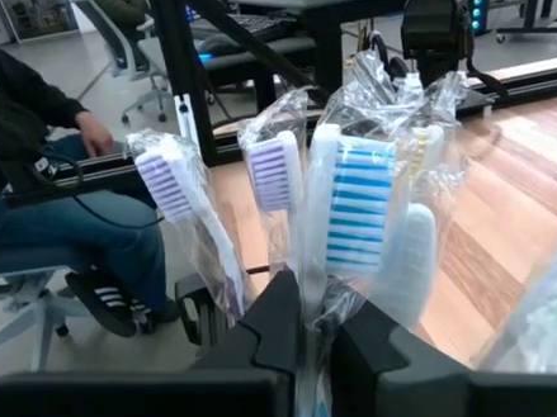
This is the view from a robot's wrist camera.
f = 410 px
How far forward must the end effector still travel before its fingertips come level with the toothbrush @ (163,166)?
3.4 cm.
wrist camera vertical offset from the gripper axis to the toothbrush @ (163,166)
Up 2.5 cm.
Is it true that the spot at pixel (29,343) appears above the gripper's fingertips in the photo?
No.
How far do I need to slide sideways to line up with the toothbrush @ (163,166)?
Left 4.4 cm.
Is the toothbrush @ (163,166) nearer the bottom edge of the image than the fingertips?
No.
